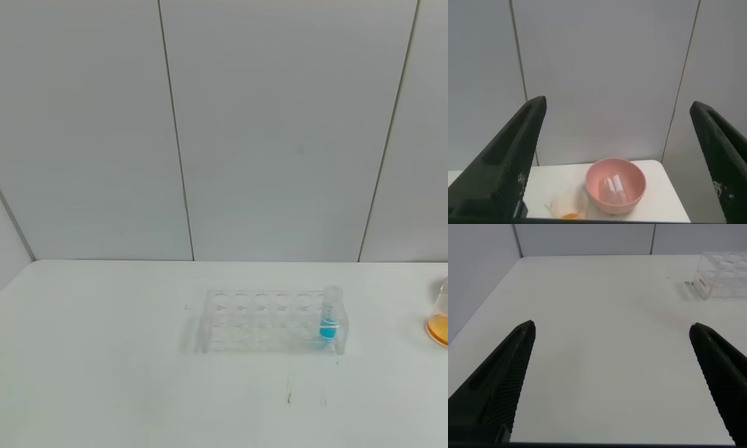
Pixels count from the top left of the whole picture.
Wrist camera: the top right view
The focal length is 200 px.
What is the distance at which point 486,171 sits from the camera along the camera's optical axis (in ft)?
0.242

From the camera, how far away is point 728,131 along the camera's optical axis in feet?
0.310

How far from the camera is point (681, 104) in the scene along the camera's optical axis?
21.96 inches

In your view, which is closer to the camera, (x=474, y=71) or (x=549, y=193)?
(x=474, y=71)

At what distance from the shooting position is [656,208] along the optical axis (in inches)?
19.50

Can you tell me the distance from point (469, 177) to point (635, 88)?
0.480m

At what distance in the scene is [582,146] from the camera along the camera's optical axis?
60.1 centimetres

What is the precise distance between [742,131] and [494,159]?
740 mm

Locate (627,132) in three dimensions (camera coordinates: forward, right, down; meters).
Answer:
(0.590, 0.088, 0.059)

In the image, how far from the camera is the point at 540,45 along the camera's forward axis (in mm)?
450

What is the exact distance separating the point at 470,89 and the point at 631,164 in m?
0.438

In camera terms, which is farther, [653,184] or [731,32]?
[653,184]

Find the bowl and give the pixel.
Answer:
(634, 199)

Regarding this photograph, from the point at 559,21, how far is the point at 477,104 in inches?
11.25

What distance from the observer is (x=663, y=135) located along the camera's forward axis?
1.995ft

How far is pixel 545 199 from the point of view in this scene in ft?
1.699

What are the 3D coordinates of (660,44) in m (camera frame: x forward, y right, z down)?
(0.468, 0.146, -0.159)

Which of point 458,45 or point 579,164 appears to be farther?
point 579,164
